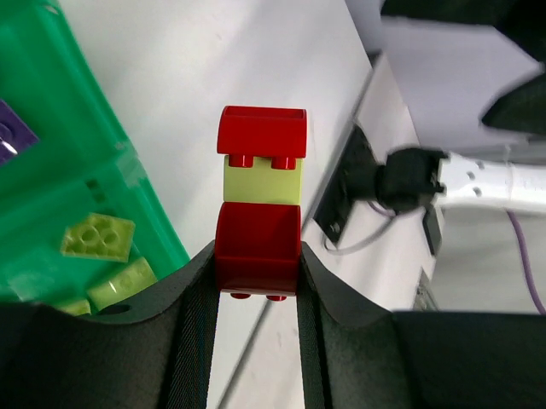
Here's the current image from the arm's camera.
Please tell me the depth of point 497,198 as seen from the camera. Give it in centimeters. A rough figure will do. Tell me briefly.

From the viewpoint of this photo, point 497,198 is 41 centimeters away.

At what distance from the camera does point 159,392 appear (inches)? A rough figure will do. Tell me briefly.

Point 159,392 has a depth from the camera of 3 inches.

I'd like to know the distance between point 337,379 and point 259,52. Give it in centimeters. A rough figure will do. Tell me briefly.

Going straight from point 337,379 to point 259,52 covers 40 centimeters.

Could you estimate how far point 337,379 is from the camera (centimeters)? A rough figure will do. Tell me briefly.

The distance between the lens and point 337,379 is 6 centimeters.

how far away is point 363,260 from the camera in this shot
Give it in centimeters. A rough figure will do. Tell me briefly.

Along the camera's viewing axis, point 363,260 is 63 centimeters out.

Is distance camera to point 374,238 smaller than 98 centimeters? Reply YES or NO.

YES.

